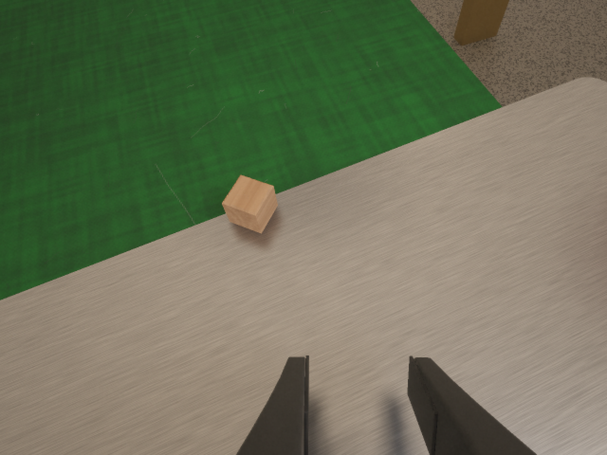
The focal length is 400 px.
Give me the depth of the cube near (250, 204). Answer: around 200 millimetres
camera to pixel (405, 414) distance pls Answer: around 165 millimetres
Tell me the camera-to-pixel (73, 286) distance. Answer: around 206 millimetres
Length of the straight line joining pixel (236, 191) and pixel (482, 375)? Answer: around 141 millimetres
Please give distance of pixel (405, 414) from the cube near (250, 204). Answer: around 117 millimetres
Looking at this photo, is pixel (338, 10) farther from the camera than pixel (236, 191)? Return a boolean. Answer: true
